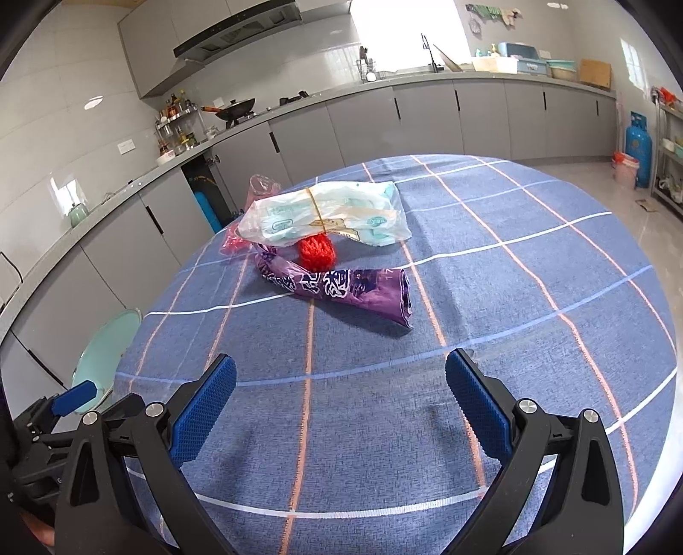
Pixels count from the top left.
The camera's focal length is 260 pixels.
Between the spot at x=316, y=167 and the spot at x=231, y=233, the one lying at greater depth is the spot at x=316, y=167.
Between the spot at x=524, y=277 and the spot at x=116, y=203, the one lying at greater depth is the spot at x=116, y=203.
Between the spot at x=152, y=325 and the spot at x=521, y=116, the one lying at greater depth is the spot at x=521, y=116.
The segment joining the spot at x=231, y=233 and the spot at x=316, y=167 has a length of 149.7 centimetres.
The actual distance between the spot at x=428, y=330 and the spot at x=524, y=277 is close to 9.2 centimetres.
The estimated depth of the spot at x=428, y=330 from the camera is 16.7 centimetres.
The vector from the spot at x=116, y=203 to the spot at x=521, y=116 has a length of 244.3 centimetres.
